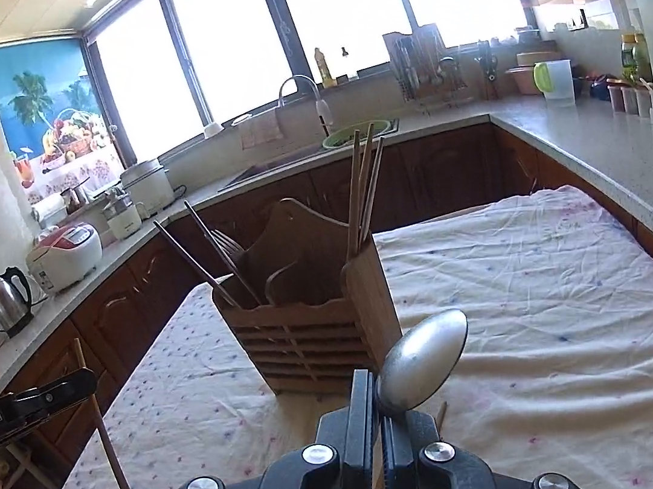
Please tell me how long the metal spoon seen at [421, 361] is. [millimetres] 36 millimetres
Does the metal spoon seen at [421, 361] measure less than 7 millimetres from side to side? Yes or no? no
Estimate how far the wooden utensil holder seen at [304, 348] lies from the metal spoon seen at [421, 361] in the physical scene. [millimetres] 241 millimetres
